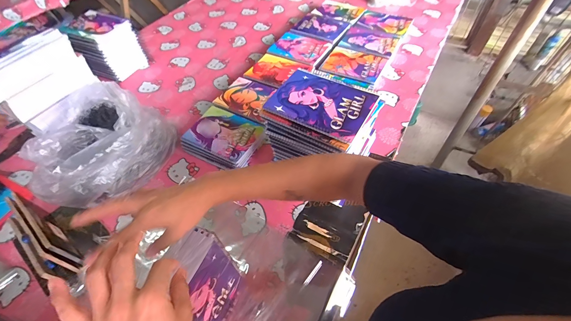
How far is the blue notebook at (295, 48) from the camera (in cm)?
102.3
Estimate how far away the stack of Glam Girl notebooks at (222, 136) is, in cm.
78.6
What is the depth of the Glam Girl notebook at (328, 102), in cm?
55.8
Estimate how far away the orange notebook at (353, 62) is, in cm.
95.1
